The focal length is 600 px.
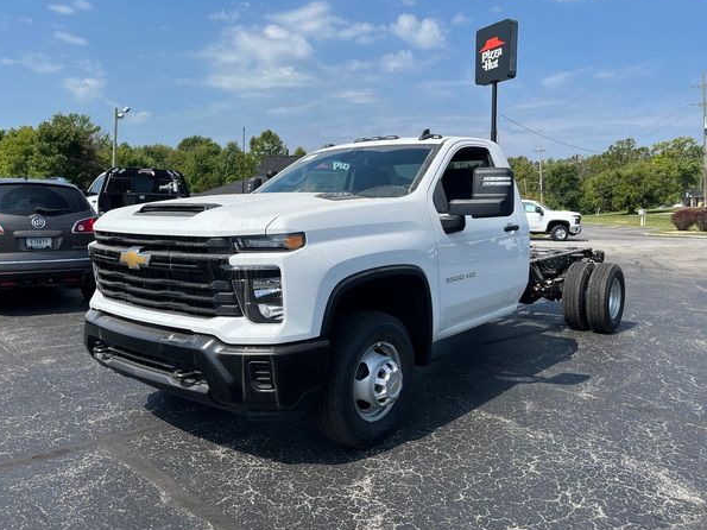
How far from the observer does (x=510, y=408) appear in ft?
14.4

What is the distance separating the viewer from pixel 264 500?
3.06m

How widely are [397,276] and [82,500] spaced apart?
6.92 ft

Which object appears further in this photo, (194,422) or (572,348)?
(572,348)

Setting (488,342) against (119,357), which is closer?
(119,357)

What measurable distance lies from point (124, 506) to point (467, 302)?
2.67 metres

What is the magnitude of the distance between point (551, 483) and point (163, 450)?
90.2 inches

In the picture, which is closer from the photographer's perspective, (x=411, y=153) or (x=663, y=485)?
(x=663, y=485)

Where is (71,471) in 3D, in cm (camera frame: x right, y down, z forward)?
(-160, 117, 338)

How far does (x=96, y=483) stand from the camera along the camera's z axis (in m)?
3.24

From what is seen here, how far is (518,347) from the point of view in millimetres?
6166

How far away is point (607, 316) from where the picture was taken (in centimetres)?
664

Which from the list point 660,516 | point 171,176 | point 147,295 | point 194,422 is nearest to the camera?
point 660,516

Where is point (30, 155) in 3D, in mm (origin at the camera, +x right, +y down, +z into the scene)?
(-26189, -8907, 48384)

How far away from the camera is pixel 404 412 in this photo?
385cm

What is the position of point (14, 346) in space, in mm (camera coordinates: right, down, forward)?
(-3461, 832, 6092)

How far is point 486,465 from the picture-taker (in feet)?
11.4

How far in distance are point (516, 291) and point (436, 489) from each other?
2540 millimetres

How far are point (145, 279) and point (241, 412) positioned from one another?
0.98 meters

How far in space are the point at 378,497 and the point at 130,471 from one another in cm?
143

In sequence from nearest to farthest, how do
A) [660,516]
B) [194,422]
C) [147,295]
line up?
1. [660,516]
2. [147,295]
3. [194,422]

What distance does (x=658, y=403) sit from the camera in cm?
453

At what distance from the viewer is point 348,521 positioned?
287 cm
